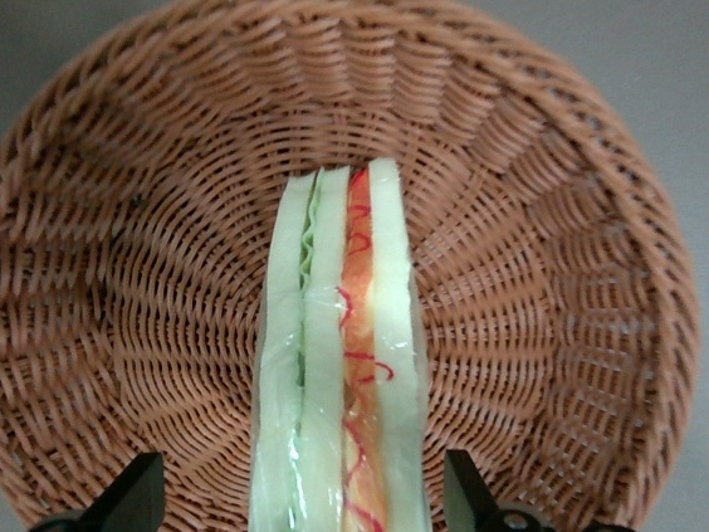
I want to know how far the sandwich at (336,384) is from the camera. about 147 mm
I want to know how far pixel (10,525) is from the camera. about 280 mm
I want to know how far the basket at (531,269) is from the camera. about 218 mm
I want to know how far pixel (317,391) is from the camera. about 147 mm
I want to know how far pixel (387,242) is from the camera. about 170 mm
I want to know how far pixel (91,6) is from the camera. about 222 mm
